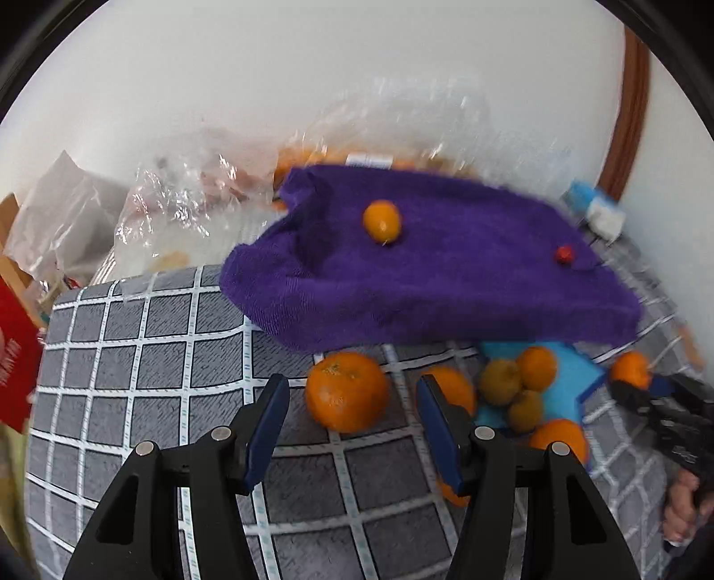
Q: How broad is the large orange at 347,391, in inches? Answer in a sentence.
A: To fit around the large orange at 347,391, the fingers should spread 1.5 in.
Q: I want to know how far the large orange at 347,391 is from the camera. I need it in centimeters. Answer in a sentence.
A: The estimated depth of the large orange at 347,391 from the camera is 11.7 cm.
